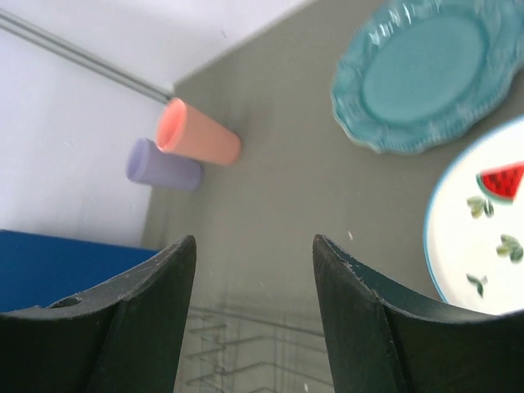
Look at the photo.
Taking its longest dimension, the salmon-pink cup measures about 0.15m.
The depth at the plate at (430, 65) is 0.35m.
The real-world width of the salmon-pink cup is close to 0.07m.
